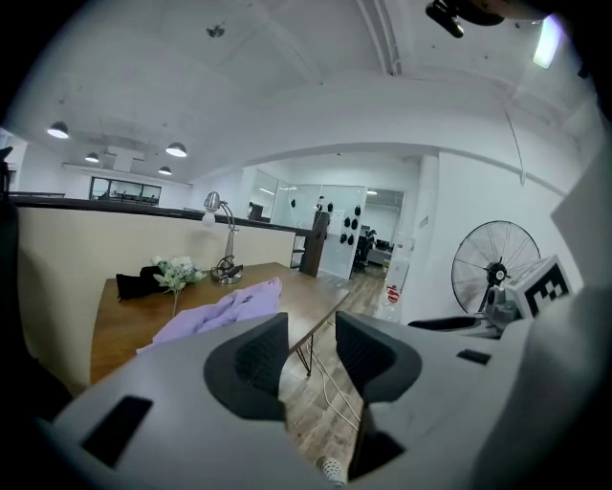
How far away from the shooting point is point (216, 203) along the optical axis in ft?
1.512

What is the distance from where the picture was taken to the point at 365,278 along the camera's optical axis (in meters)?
3.868

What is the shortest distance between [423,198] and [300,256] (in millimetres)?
2191

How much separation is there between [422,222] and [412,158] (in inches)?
78.39

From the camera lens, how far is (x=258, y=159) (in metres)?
2.468

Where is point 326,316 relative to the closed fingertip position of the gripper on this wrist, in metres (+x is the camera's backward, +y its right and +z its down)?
(-0.416, 0.059, 0.231)

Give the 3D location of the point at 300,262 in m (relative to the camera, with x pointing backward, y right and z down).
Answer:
(-1.627, -0.097, 0.218)

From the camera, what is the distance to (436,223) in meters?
1.105

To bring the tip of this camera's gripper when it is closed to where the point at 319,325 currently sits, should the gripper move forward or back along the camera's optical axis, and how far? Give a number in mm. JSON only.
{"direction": "forward", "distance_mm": 368}

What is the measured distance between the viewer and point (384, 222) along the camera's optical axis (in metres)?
4.064

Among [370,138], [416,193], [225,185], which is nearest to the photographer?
[370,138]

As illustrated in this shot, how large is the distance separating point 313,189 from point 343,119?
257.9 cm

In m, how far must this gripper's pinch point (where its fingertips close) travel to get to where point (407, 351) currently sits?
0.072

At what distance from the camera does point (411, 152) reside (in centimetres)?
127.9

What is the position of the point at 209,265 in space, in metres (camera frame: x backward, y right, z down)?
(-0.666, -0.521, 0.115)

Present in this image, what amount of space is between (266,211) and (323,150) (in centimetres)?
279.7

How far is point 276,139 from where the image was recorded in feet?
7.030

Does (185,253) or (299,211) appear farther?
(299,211)

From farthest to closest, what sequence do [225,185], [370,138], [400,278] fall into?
[225,185], [400,278], [370,138]

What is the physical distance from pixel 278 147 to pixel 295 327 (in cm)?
256.4

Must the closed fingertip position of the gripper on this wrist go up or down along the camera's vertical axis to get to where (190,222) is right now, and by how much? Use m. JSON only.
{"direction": "up", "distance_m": 0.150}

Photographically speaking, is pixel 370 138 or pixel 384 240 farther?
pixel 384 240

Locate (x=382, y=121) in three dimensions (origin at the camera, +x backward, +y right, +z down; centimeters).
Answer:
(-128.0, 85.1, -143.7)

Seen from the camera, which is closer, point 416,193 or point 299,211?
point 416,193

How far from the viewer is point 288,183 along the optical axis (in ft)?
14.554

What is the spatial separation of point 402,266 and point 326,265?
77.09 inches

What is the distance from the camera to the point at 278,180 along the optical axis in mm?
4179
